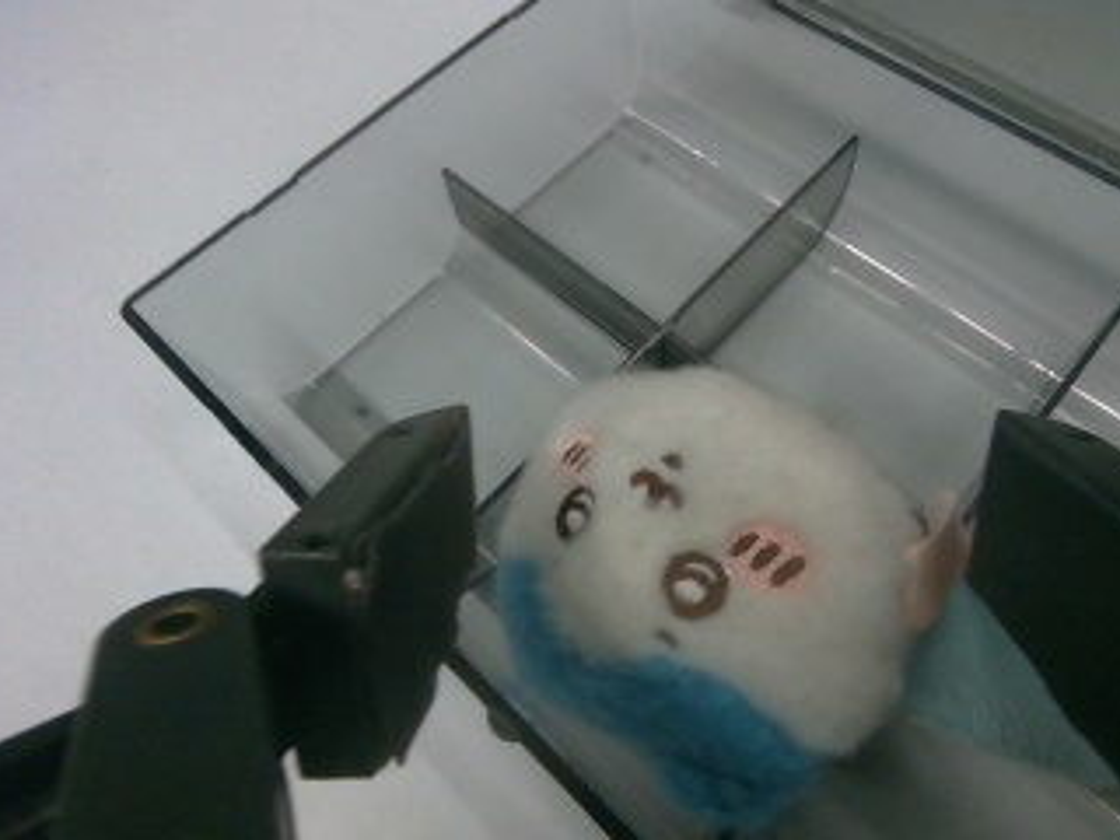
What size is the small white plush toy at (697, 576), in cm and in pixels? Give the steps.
Physical size ≈ 5.7 cm
Opposite edges: (530, 460), (889, 709)
Size in pixels = √((889 - 530)² + (709 - 460)²) = 437 px
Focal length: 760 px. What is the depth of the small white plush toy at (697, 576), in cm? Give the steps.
Depth = focal length × physical size / size in pixels = 760 × 5.7 / 437 = 9.9 cm
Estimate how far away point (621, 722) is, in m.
0.095
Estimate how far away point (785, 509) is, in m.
0.093
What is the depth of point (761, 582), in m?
0.090
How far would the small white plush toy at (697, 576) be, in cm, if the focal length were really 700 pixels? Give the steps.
Depth = focal length × physical size / size in pixels = 700 × 5.7 / 437 = 9.1 cm
